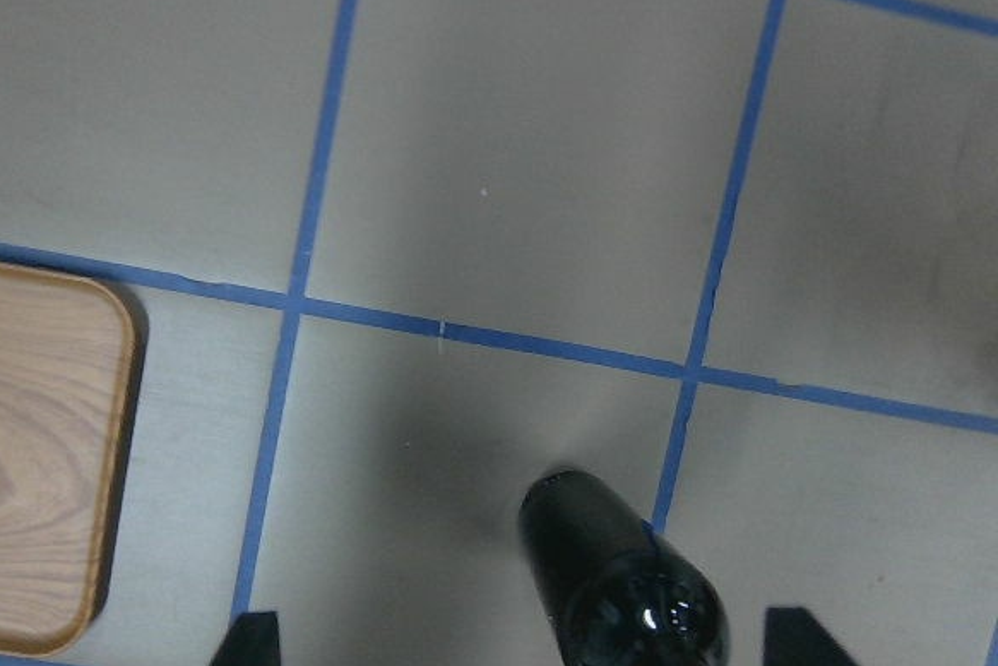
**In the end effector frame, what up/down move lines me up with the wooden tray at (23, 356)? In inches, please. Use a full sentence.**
Aligning the fingers with the wooden tray, as seen in the wrist camera, takes a vertical move of 0.8 inches up.

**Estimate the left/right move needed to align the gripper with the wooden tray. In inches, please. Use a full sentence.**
The horizontal offset in the image from the tool tip to the wooden tray is 10.1 inches to the left.

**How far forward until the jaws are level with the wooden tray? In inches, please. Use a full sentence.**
The forward distance from the fingertips along the gripper's axis to the wooden tray is 11.5 inches.

